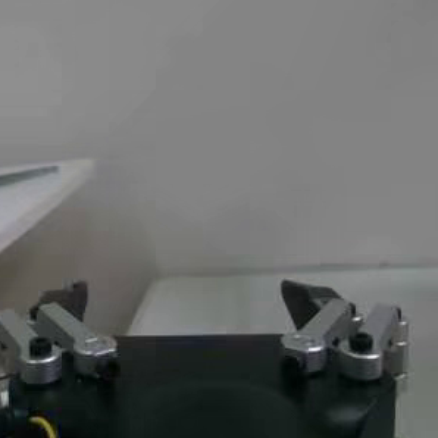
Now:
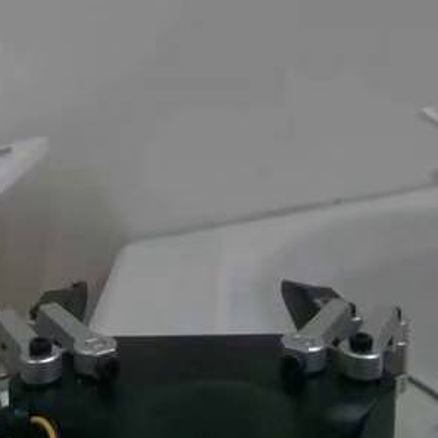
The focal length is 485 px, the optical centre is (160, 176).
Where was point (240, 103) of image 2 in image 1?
[294, 150]
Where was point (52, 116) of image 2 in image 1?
[102, 140]
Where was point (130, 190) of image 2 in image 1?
[169, 224]
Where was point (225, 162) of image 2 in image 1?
[271, 208]
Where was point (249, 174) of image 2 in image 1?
[294, 223]
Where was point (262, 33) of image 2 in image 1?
[326, 82]
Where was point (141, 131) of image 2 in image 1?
[190, 166]
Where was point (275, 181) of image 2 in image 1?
[321, 234]
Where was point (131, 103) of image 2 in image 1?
[183, 137]
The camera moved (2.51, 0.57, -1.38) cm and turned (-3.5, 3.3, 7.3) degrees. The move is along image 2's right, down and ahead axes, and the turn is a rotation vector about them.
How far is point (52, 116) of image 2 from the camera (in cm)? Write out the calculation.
Match in image 1: (102, 140)
Lens distortion: small
With the camera's turn undone = (102, 140) rotated by (3.5, -3.3, -7.3) degrees = (67, 119)
Parallax in x = 67 - 52 = 15 px
Pixels from centre = 67 - 160 = -93 px
Depth = (focal length · move right - pixels from centre · move ahead) / parallax = (485 · 2.51 - (-93) · (-1.38)) / 15 = (1217.35 - 128.34) / 15 = 1089.01 / 15 = 72.6 cm
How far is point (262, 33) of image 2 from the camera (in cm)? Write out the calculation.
Match in image 1: (326, 82)
Lens distortion: small
With the camera's turn undone = (326, 82) rotated by (3.5, -3.3, -7.3) degrees = (283, 34)
Parallax in x = 283 - 262 = 21 px
Pixels from centre = 283 - 160 = 123 px
Depth = (focal length · move right - pixels from centre · move ahead) / parallax = (485 · 2.51 - 123 · (-1.38)) / 21 = (1217.35 - (-169.74)) / 21 = 1387.09 / 21 = 66.1 cm
